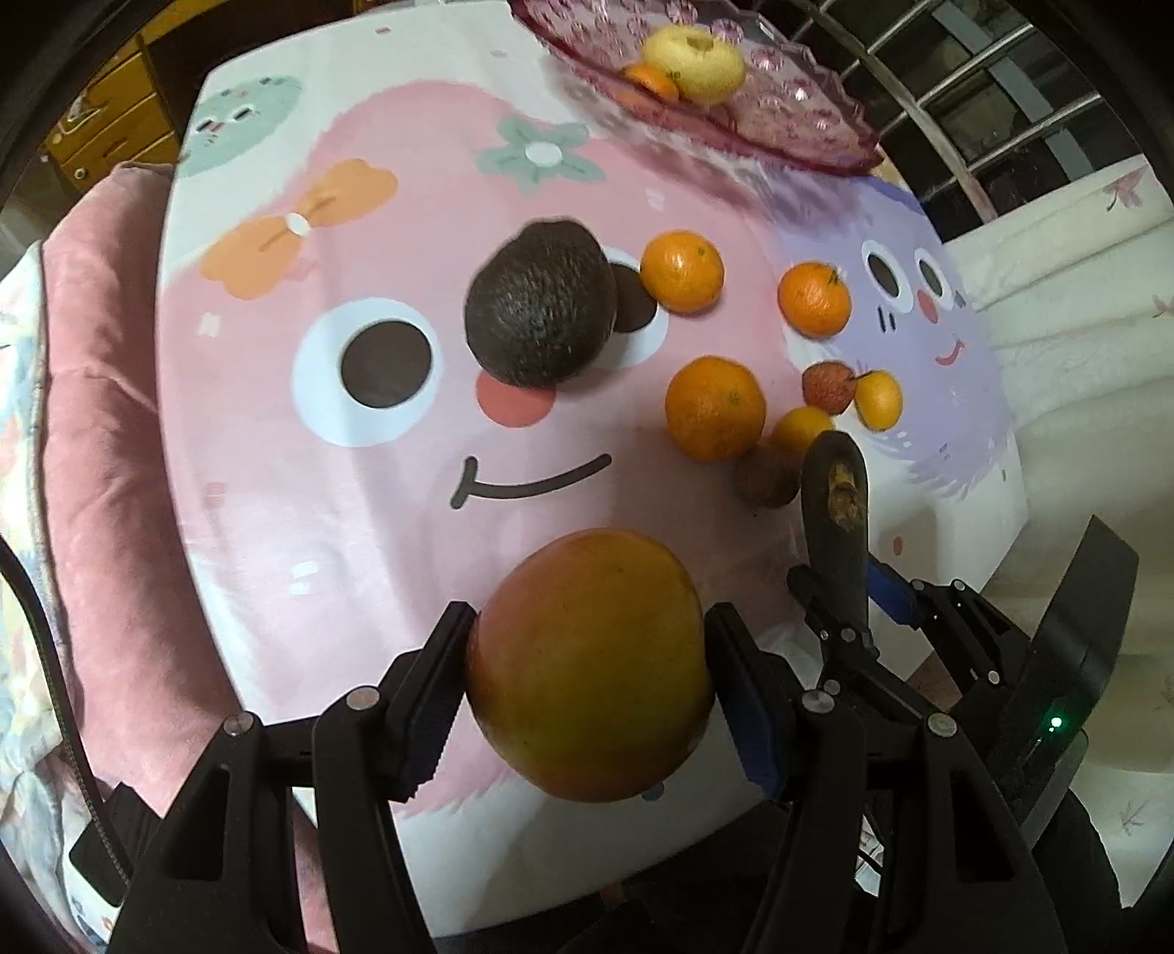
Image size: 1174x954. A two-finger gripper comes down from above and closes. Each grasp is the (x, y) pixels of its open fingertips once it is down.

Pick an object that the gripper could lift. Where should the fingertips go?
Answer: [[471, 264], [625, 363]]

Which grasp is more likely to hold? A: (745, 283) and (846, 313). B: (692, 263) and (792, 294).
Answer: A

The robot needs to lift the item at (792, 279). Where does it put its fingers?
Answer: [[770, 262], [833, 357]]

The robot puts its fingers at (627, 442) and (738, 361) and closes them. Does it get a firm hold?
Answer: Yes

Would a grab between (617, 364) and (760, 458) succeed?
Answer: No

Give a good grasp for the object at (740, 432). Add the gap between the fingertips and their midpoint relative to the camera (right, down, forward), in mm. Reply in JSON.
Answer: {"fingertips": [[656, 490], [723, 347]], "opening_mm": 82, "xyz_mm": [49, -39, 198]}

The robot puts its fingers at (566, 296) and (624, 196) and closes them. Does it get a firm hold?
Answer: No

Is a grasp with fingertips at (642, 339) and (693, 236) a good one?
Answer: Yes

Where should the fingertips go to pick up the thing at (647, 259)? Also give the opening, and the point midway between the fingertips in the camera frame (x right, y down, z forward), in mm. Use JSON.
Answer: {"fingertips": [[622, 244], [718, 326]], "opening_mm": 63, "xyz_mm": [43, -105, 202]}

